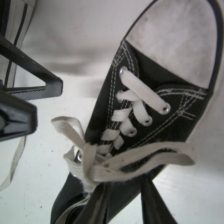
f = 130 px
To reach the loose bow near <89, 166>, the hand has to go left.
